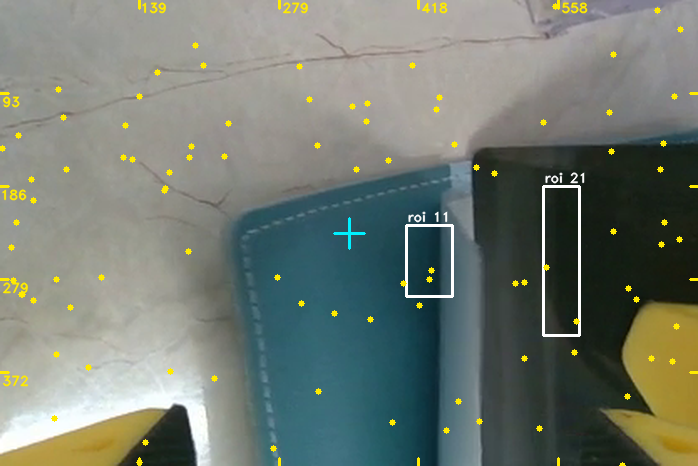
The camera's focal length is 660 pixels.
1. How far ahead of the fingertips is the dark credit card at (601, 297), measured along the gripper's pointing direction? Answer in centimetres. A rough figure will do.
5
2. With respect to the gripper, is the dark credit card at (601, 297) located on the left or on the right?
right
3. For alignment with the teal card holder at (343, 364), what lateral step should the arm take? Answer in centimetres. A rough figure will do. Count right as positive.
-1
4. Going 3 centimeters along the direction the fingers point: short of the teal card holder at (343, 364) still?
Yes
